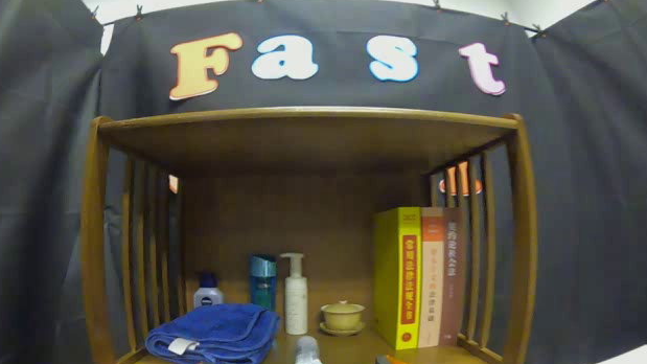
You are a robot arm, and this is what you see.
Of the soft blue towel at pixel (215, 336) and the little cup at pixel (342, 316), the one sitting further away is the little cup.
Measured from the camera, the closer of the spot at pixel (207, 121) and the spot at pixel (281, 5) is the spot at pixel (207, 121).
In camera coordinates, the spot at pixel (142, 108) has a depth of 111.4 cm.
